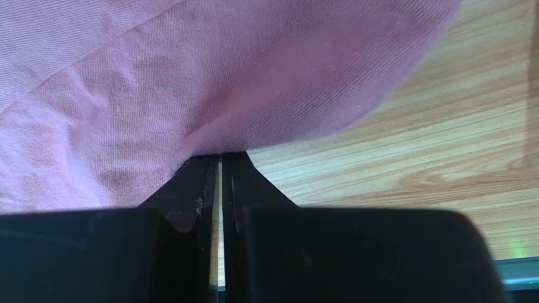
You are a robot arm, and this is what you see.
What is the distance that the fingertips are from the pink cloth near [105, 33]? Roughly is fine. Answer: 61 millimeters
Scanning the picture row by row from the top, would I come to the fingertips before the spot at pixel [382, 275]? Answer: yes
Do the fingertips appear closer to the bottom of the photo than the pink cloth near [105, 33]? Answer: yes
